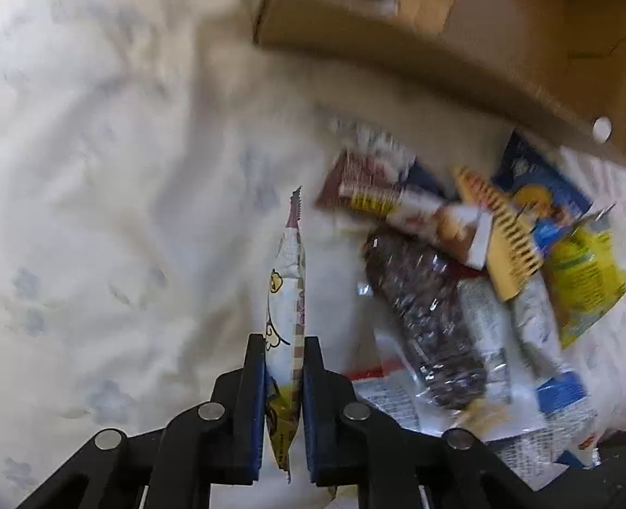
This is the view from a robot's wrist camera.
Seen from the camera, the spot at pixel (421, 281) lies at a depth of 14.8cm.
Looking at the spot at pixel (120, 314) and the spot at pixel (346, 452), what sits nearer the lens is the spot at pixel (346, 452).
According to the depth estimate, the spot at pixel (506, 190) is 18.6cm from the camera.
